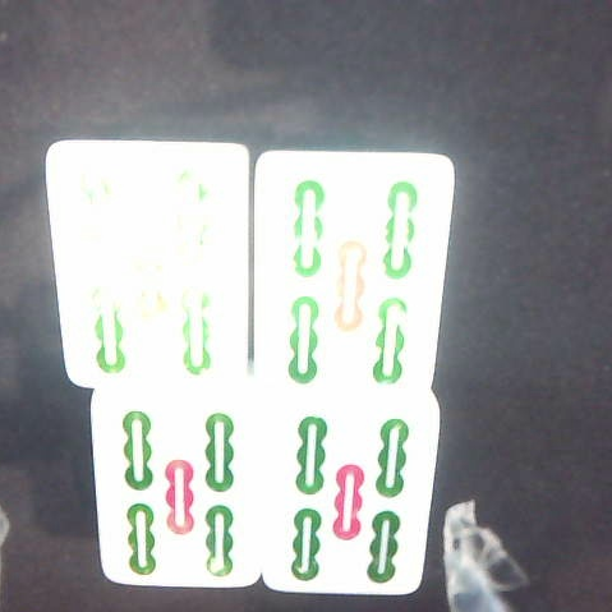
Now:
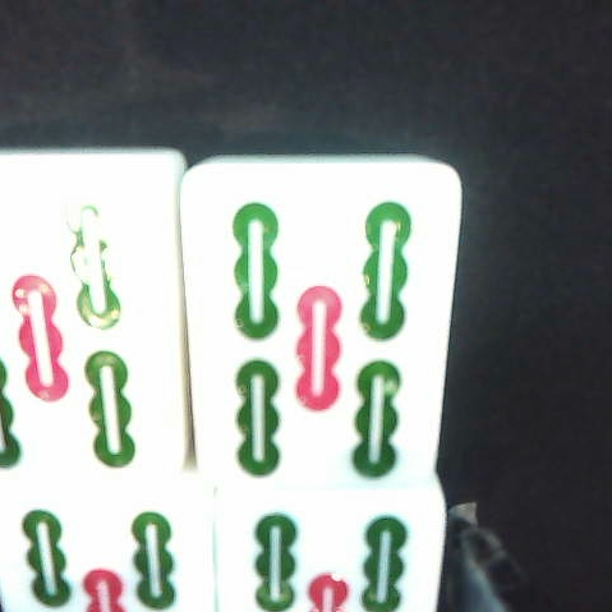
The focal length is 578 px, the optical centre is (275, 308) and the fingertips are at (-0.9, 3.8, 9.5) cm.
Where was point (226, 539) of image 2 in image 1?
[275, 434]
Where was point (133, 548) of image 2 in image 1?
[205, 442]
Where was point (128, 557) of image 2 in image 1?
[201, 449]
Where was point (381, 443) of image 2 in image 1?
[392, 360]
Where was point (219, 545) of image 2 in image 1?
[269, 439]
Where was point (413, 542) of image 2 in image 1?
[414, 436]
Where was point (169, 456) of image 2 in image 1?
[235, 368]
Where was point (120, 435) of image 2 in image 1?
[202, 351]
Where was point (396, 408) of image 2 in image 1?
[404, 332]
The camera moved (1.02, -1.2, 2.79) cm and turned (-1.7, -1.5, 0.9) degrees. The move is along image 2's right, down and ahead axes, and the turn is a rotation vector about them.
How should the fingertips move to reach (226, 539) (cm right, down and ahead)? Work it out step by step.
In image 1: (275, 434)
Lens distortion: small
With the camera's turn undone = (275, 434) rotated by (1.7, 1.5, -0.9) degrees = (292, 416)
Parallax in y = 416 - 539 = -123 px
Pixels from centre = 416 - 308 = 108 px
Depth = (focal length × move down - pixels from centre × move ahead) / parallax = (578 × (-1.2) - 108 × 2.79) / (-123) = (-693.6 - 301.32) / (-123) = -994.92 / (-123) = 8.1 cm
Right of the camera = (x - centre x) × depth / focal length = (226 - 275) × 8.1 / 578 = -0.7 cm
Down from the camera = (y - centre y) × depth / focal length = (539 - 308) × 8.1 / 578 = 3.2 cm
From the fingertips = (right, down, depth) - fingertips = (-0.7, 3.2, 8.1) - (-0.9, 3.8, 9.5) = (0.2, -0.6, -1.4) cm
Between the fingers? maybe
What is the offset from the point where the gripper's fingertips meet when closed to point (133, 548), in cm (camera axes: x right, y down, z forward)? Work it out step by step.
In image 1: (205, 442)
Lens distortion: small
With the camera's turn undone = (205, 442) rotated by (1.7, 1.5, -0.9) degrees = (223, 425)
Parallax in y = 425 - 548 = -123 px
Pixels from centre = 425 - 308 = 117 px
Depth = (focal length × move down - pixels from centre × move ahead) / parallax = (578 × (-1.2) - 117 × 2.79) / (-123) = (-693.6 - 326.43) / (-123) = -1020.03 / (-123) = 8.3 cm
Right of the camera = (x - centre x) × depth / focal length = (133 - 275) × 8.3 / 578 = -2.0 cm
Down from the camera = (y - centre y) × depth / focal length = (548 - 308) × 8.3 / 578 = 3.4 cm
From the fingertips = (right, down, depth) - fingertips = (-2.0, 3.4, 8.3) - (-0.9, 3.8, 9.5) = (-1.1, -0.4, -1.2) cm
Between the fingers? yes
